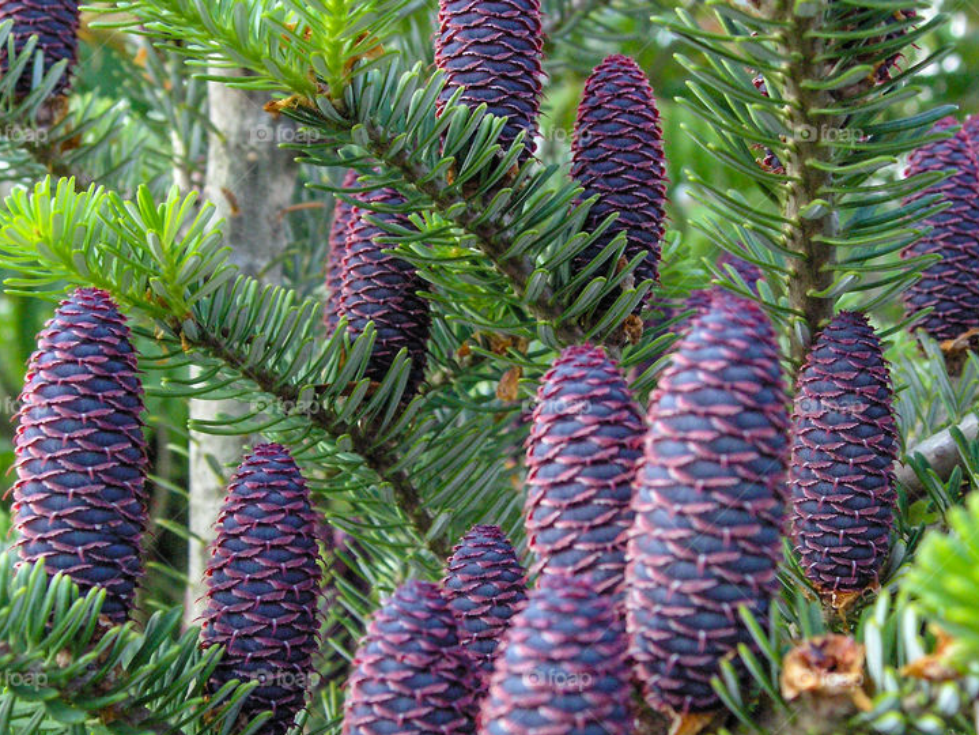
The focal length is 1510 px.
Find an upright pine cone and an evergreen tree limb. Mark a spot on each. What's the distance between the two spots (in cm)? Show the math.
Upright pine cone: pixel (707, 502), depth ≈ 22.9 cm
Evergreen tree limb: pixel (138, 722), depth ≈ 27.6 cm
Gap across the image ≈ 10.6 cm
Depth gap = 27.6 − 22.9 = 4.7 cm
Straight-line distance = √(gap across the image² + depth gap²) = √(10.6² + 4.7²) = 11.6 cm
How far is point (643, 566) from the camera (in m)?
0.23
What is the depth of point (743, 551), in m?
0.23
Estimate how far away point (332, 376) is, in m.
0.34
